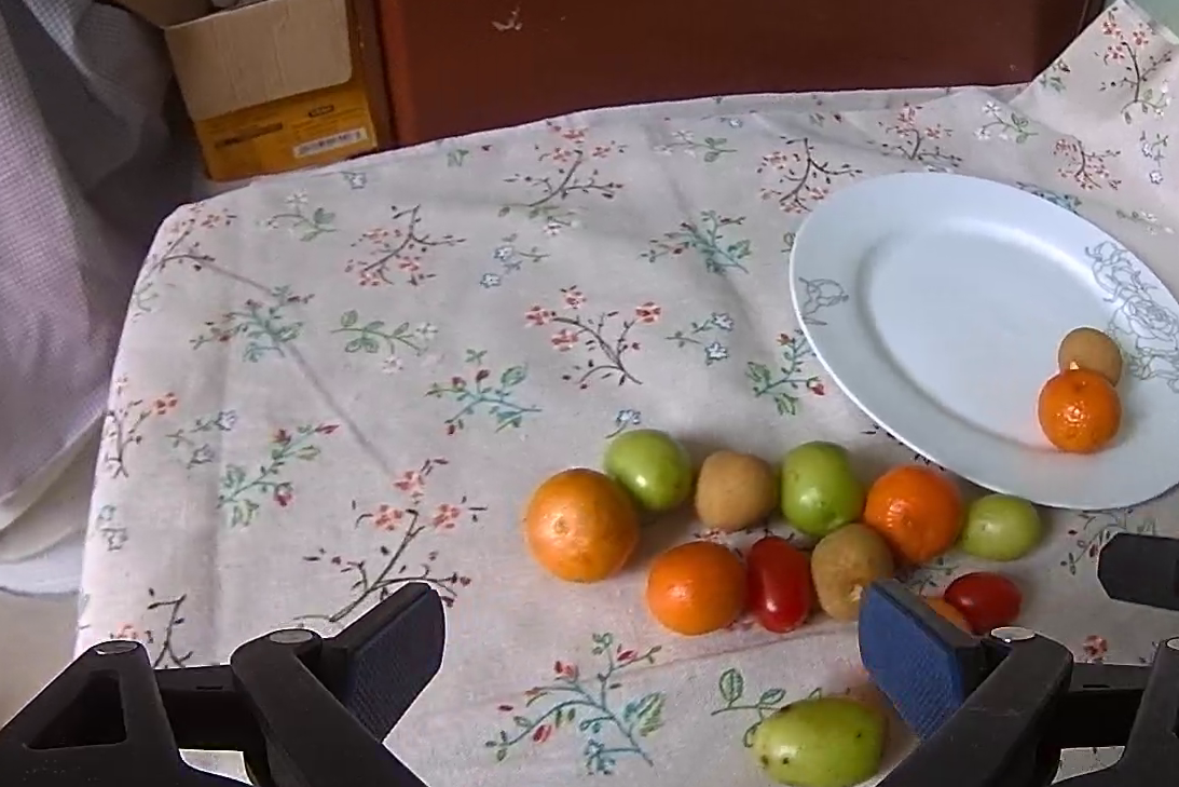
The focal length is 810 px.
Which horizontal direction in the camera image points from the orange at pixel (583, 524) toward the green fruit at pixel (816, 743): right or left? right
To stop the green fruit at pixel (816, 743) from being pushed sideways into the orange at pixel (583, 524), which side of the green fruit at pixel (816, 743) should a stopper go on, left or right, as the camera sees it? left
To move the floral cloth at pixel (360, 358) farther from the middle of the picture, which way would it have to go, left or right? left
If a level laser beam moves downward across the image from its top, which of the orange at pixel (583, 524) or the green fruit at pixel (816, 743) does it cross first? the orange
